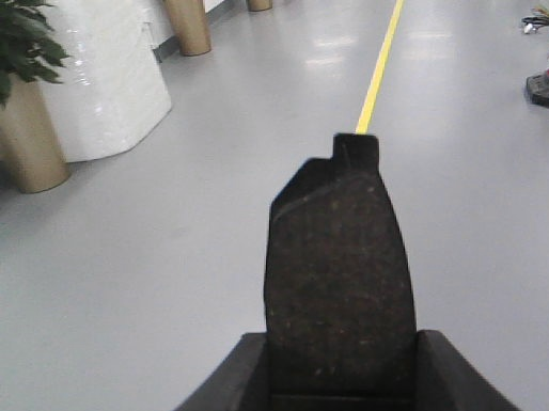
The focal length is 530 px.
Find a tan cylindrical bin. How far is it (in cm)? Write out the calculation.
Position in the image: (32, 152)
Edges: (11, 92), (44, 189)
Size in pixels = sqrt((44 - 11)**2 + (189 - 92)**2) = 102 px
Physical size ~ 44.7 cm
Depth = focal length * physical size / size in pixels = 530 * 44.7 / 102 = 232.3 cm
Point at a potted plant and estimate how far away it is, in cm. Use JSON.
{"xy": [29, 53], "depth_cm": 222.0}
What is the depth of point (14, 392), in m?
1.48
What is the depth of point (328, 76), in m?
3.33
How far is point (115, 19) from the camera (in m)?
2.61
